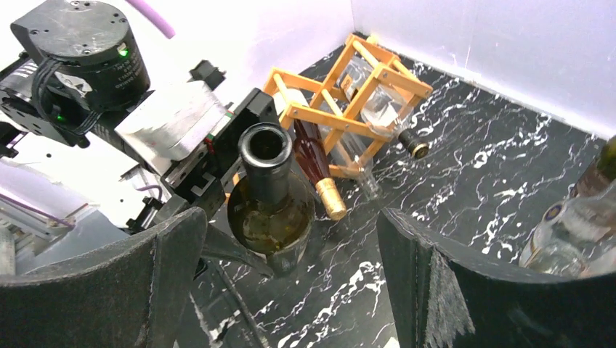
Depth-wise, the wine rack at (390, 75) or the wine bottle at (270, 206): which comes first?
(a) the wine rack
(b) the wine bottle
(b)
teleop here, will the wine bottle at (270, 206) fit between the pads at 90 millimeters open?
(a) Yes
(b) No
(a)
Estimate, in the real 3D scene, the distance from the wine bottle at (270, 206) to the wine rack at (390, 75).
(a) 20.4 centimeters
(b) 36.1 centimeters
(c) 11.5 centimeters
(b)
